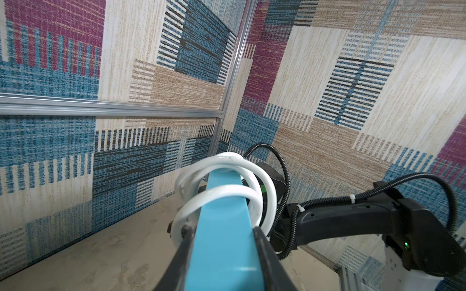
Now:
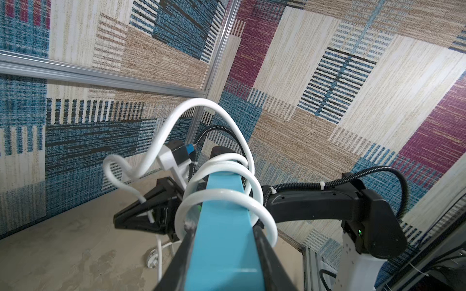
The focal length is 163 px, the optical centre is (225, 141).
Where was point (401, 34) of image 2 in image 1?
[417, 34]
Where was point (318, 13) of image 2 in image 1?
[325, 27]
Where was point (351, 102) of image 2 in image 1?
[372, 107]
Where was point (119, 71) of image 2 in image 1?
[149, 102]
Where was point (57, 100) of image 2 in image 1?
[103, 131]
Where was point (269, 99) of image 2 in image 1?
[285, 112]
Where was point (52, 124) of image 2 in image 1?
[98, 151]
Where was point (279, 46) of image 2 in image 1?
[290, 62]
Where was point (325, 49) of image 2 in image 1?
[337, 59]
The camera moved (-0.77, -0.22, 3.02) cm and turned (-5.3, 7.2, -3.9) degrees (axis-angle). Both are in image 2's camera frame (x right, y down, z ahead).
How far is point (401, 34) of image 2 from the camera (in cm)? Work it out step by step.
In image 1: (417, 34)
Lens distortion: small, but non-square pixels can throw off triangulation
Estimated depth ≈ 50.7 cm
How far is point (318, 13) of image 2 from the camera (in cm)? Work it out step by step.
In image 1: (325, 27)
Lens distortion: small, but non-square pixels can throw off triangulation
Estimated depth ≈ 58.7 cm
